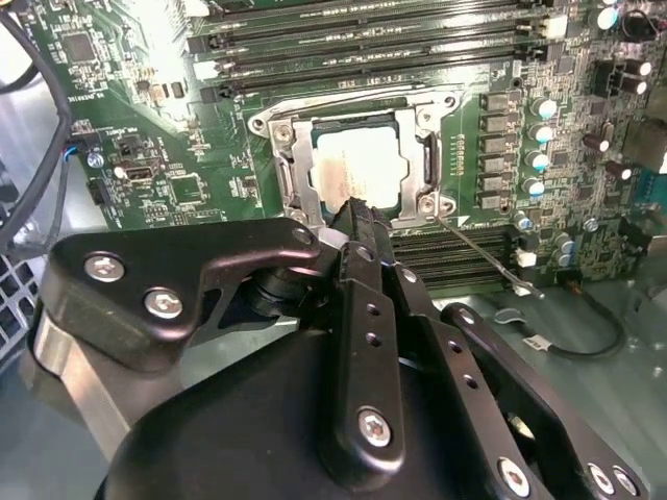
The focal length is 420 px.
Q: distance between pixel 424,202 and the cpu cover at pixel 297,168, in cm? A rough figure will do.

7 cm

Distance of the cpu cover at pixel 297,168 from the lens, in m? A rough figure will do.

0.21 m

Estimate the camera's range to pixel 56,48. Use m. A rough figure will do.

0.19 m

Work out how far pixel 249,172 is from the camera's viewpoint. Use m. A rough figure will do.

0.22 m

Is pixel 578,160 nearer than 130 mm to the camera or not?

no

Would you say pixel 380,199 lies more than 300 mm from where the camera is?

no

